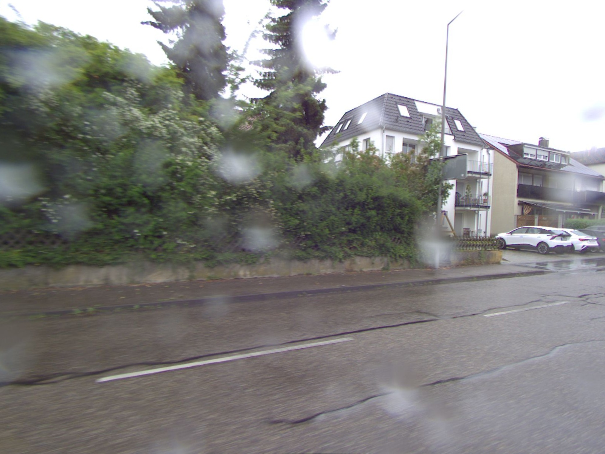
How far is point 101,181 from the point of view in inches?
317

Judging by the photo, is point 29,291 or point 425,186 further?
point 425,186

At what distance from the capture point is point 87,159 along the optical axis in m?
8.21

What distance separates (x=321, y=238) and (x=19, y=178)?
7.09m

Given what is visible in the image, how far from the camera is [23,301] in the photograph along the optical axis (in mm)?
7020

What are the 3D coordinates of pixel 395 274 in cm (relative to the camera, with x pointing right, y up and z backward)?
(267, -131, -1051)

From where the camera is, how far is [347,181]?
11.3 meters

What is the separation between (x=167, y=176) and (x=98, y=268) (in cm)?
251

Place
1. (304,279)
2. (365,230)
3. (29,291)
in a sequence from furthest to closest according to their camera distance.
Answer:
(365,230), (304,279), (29,291)

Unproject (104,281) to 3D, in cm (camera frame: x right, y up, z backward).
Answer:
(-432, -115, -840)

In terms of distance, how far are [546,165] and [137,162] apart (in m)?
39.6

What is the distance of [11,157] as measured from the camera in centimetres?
761

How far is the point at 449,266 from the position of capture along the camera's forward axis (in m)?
12.6

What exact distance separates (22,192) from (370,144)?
8.87m

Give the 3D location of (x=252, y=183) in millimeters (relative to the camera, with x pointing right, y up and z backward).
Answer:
(-1292, 1090, -9873)

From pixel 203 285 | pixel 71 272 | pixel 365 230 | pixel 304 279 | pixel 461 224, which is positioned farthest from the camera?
pixel 461 224

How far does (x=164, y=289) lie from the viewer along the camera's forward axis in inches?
351

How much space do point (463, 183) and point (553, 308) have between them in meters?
30.7

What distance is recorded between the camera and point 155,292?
8805 mm

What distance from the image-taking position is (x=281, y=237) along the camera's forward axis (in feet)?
34.0

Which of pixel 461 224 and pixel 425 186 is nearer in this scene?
pixel 425 186

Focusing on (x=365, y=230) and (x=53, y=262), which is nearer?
(x=53, y=262)

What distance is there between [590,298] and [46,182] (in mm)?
11803
